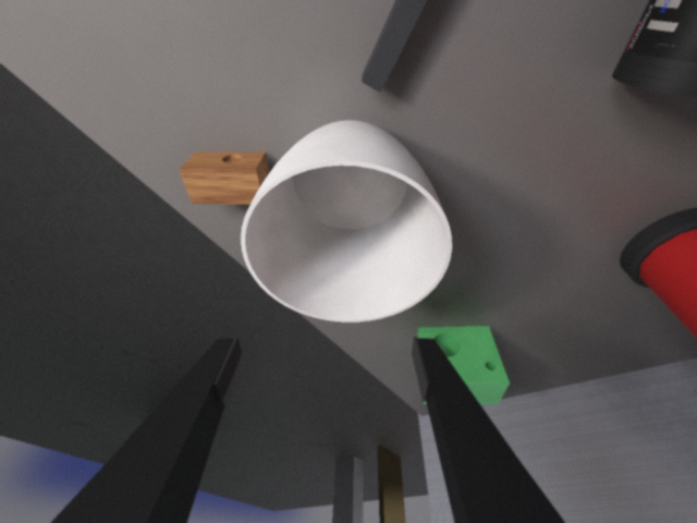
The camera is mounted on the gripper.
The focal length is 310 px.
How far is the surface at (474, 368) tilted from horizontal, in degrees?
90

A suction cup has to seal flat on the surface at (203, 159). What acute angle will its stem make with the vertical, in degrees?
90

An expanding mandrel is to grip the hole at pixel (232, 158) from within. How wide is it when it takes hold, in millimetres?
16

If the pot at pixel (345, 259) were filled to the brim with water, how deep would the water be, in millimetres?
101

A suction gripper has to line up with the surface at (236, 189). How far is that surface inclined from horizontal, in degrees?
0

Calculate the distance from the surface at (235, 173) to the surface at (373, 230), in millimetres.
132

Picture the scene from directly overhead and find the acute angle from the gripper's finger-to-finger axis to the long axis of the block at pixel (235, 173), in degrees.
0

